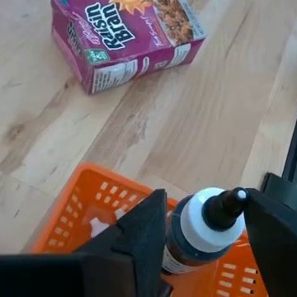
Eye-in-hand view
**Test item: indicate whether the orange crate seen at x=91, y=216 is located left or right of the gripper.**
left

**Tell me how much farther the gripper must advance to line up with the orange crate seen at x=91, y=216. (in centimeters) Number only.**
7.1

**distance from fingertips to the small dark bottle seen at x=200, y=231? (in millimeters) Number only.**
14

